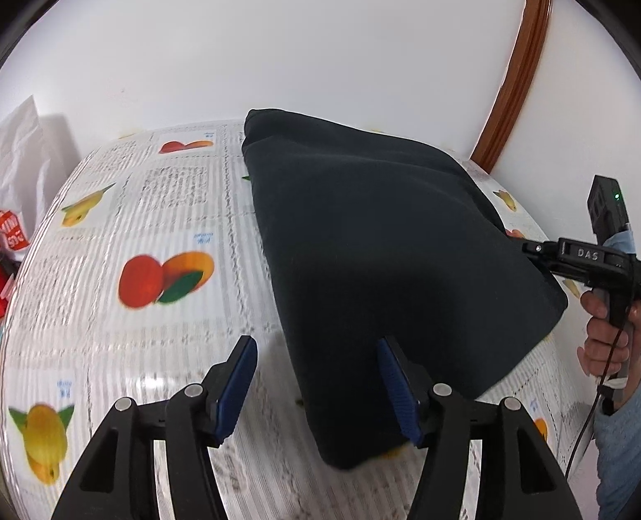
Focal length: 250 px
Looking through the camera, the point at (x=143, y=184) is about 9.0 in away.
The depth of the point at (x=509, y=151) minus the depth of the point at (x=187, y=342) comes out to 13.9 in.
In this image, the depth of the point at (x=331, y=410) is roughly 4.3 in.
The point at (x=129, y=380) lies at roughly 4.3 in from the camera.
